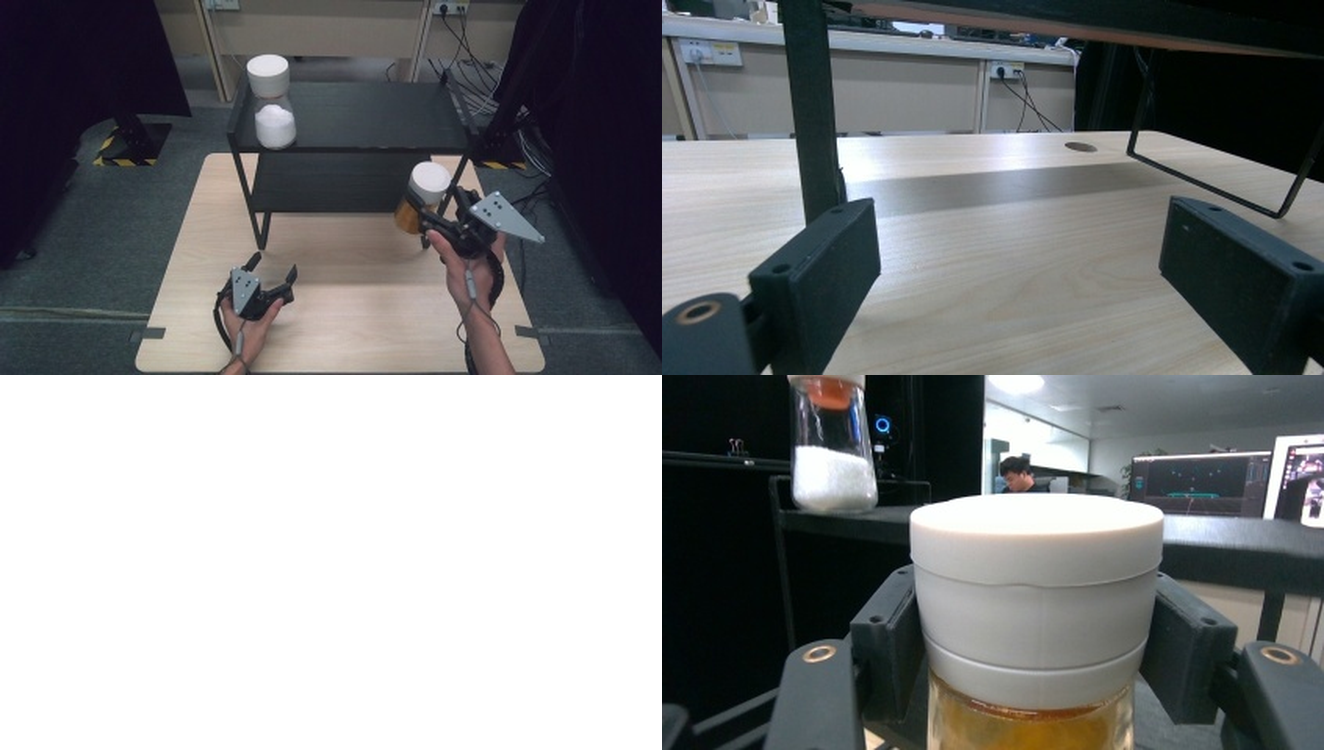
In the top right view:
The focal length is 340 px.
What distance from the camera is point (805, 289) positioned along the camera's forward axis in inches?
2.39

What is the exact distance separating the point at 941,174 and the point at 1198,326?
28.0 cm

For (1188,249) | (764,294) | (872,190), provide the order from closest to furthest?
(764,294), (1188,249), (872,190)

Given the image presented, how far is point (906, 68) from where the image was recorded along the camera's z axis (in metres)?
1.302

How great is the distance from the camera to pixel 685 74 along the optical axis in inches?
45.18

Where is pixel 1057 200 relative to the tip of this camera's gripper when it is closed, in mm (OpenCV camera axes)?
(57, 4, 234)

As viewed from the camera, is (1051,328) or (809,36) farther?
(1051,328)

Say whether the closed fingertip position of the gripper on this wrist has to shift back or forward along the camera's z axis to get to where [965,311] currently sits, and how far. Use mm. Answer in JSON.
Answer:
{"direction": "forward", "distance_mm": 75}

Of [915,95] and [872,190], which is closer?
[872,190]

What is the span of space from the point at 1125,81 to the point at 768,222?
1.260m

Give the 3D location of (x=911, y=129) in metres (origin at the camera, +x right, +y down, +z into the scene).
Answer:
(-0.336, -0.249, 1.402)

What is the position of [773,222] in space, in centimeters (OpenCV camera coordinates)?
(-16.7, 2.5, 25.7)

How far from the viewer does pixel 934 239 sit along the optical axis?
0.255m

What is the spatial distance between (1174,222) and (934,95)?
137.2cm

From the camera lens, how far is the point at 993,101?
58.00 inches

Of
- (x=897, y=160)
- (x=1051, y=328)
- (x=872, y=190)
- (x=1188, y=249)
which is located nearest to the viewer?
(x=1188, y=249)

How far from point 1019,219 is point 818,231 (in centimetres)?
23.4

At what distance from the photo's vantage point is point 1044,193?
363 millimetres

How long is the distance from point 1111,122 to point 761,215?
1.245 m

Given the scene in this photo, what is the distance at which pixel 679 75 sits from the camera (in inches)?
45.13

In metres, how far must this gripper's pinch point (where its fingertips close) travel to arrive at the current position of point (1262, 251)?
0.064

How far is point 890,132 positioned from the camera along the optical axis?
54.27 inches

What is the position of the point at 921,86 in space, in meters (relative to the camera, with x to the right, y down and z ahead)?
(-0.281, -0.407, 1.349)

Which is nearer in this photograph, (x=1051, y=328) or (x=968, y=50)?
(x=1051, y=328)

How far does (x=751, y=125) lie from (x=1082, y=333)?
1.490 m

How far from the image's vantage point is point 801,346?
0.199 ft

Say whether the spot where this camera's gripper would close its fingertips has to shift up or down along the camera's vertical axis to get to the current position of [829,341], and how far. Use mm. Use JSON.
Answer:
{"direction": "down", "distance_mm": 24}
